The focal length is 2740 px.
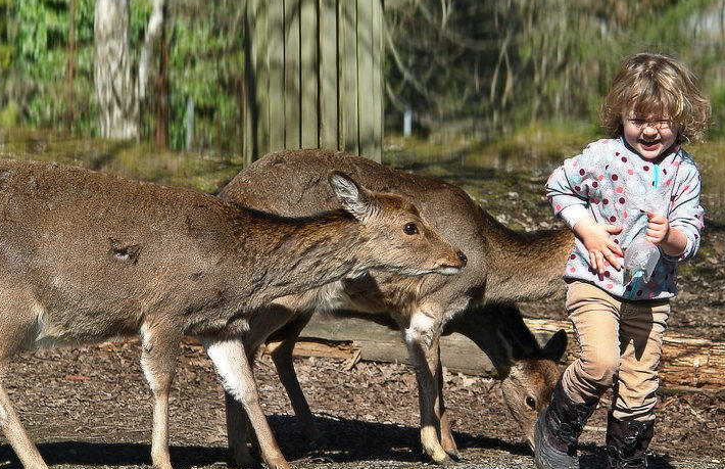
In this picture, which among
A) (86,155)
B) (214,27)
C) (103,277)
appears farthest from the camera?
(214,27)

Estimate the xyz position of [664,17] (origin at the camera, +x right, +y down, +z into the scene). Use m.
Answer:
(4.87, -3.50, 44.16)

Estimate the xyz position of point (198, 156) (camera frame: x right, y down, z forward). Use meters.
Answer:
(-1.61, -0.76, 26.83)

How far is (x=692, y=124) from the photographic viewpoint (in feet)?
39.5

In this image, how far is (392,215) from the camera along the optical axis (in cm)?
1513

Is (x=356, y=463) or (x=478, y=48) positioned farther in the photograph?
(x=478, y=48)

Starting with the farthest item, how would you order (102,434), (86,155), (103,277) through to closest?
(86,155)
(102,434)
(103,277)

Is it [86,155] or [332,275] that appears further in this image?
[86,155]

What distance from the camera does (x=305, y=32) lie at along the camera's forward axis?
20.0 m

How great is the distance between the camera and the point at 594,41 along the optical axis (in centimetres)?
4433

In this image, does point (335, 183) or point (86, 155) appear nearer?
point (335, 183)

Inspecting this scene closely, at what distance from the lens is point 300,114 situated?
19989 mm

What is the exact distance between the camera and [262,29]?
20381mm

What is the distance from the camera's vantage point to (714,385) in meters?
18.1

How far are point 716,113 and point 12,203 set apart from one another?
1112 inches

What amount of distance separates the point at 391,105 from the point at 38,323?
112ft

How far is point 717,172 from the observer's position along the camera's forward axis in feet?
94.5

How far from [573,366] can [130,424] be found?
5.44 metres

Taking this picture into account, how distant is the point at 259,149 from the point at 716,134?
1982cm

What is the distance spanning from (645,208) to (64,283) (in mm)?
3068

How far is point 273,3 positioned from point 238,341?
5.93m

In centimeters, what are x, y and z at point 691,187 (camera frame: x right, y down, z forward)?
(147, -21, 1217)

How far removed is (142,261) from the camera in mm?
13771
